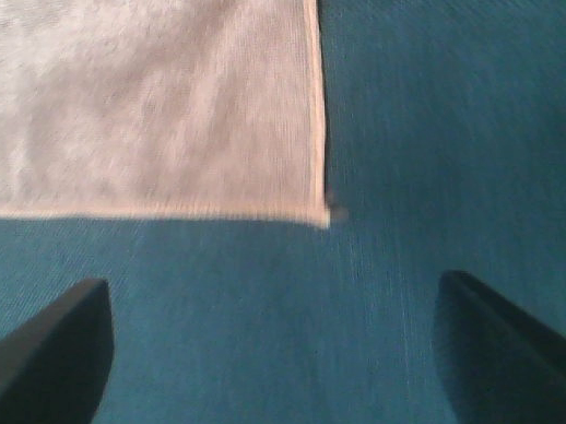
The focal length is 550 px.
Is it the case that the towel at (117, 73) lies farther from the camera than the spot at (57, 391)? Yes
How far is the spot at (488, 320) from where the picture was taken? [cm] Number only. 9.7
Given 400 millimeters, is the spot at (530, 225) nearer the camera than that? Yes
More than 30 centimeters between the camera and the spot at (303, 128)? No
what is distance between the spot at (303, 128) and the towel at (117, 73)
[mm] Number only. 89
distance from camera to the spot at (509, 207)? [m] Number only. 0.193
